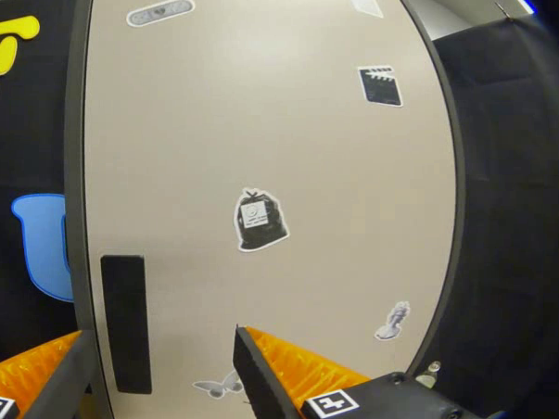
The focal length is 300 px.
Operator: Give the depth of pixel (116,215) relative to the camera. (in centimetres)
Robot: 18.2 cm
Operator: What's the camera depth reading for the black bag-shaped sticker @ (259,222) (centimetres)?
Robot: 21.1 cm
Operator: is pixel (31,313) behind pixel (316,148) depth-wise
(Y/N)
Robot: Y
